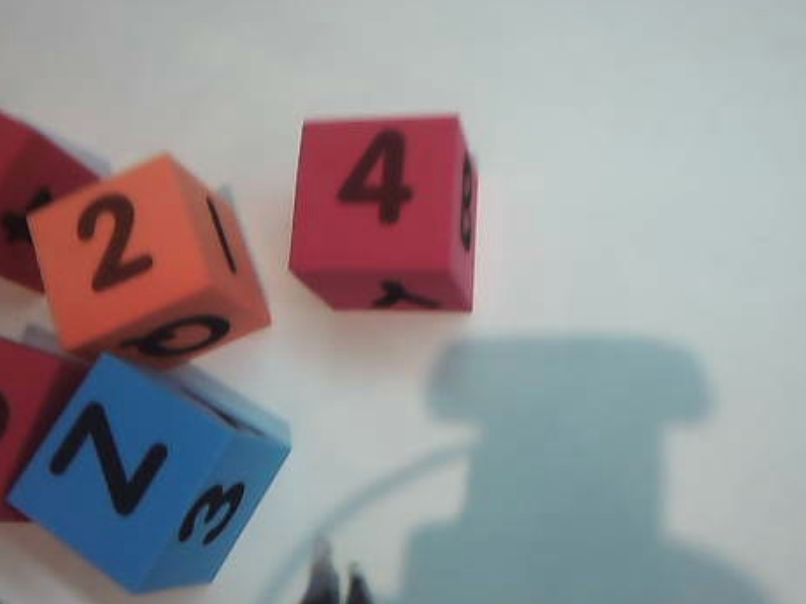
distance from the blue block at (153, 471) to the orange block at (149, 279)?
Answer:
Roughly 2.3 inches.
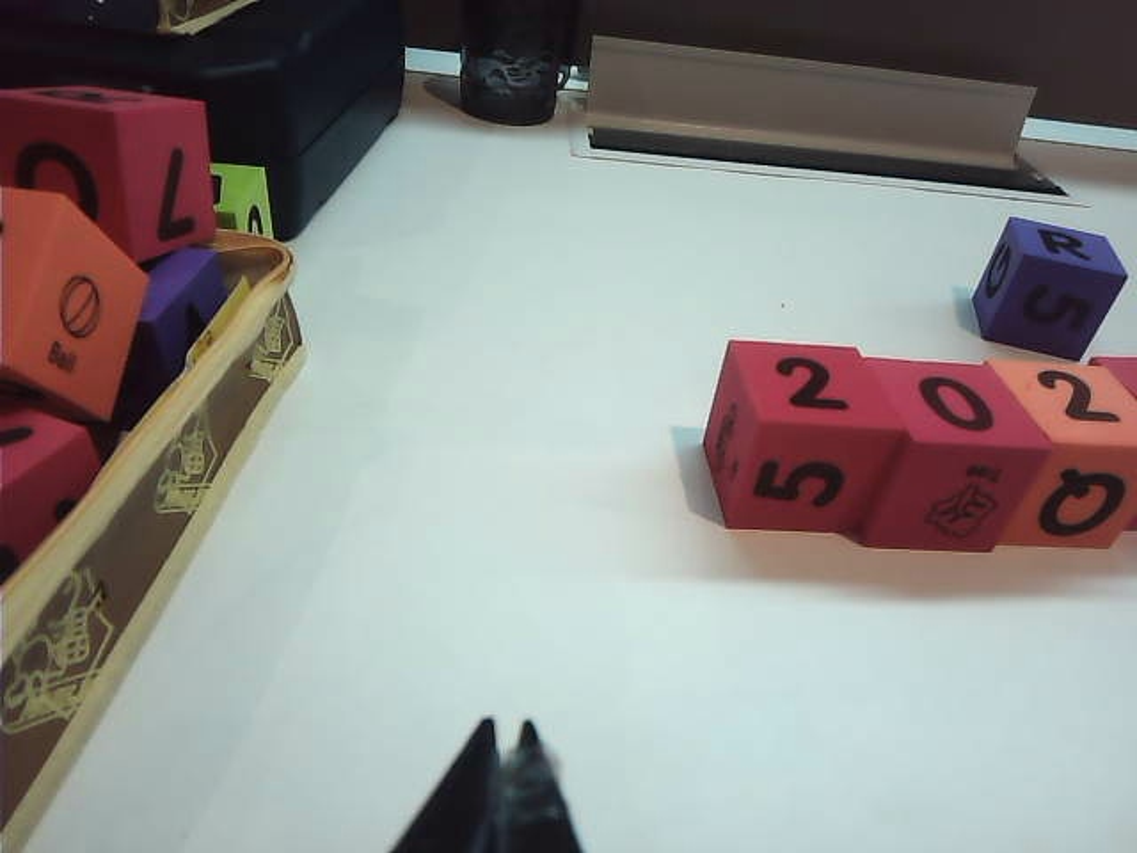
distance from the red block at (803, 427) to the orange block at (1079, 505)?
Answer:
Roughly 4.5 inches.
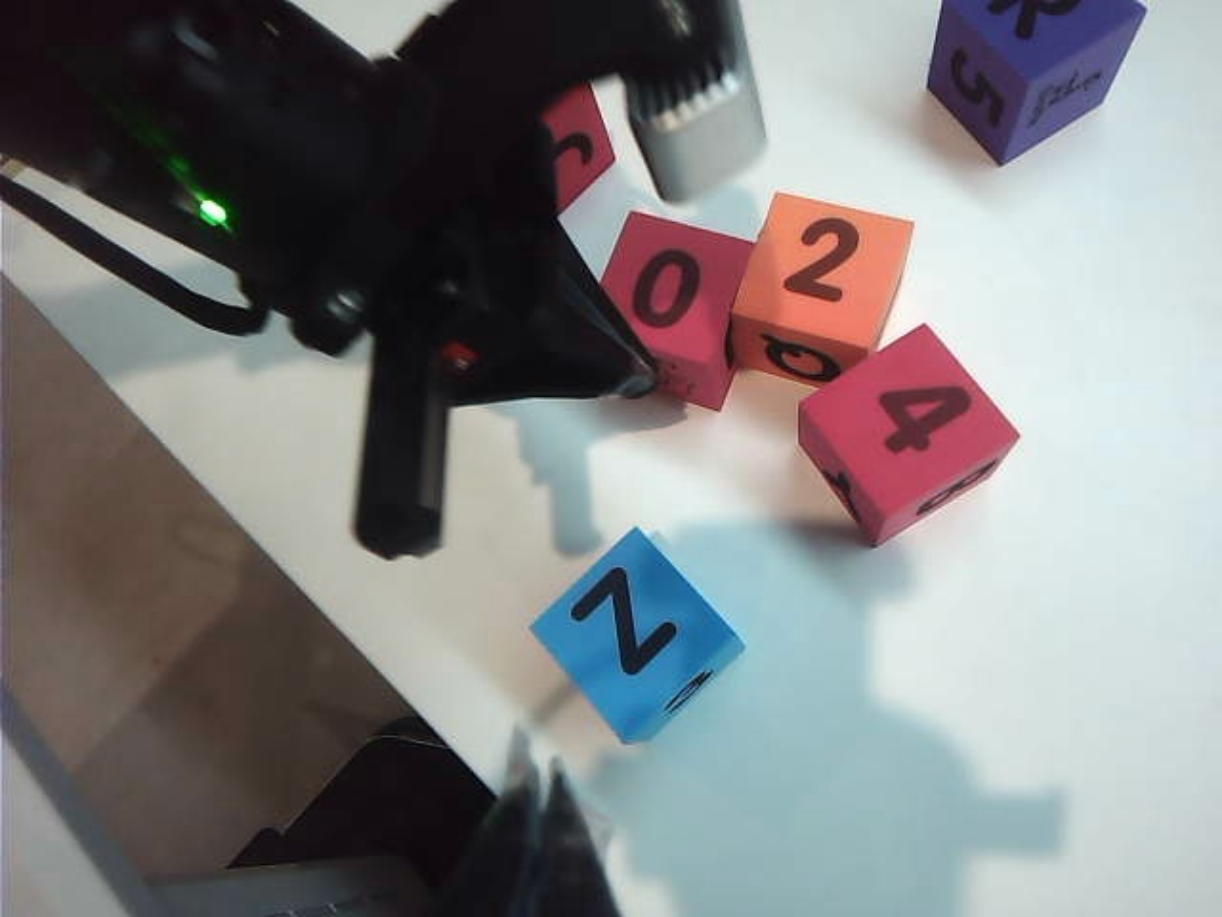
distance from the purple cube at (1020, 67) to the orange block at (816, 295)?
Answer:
Roughly 4.4 inches.
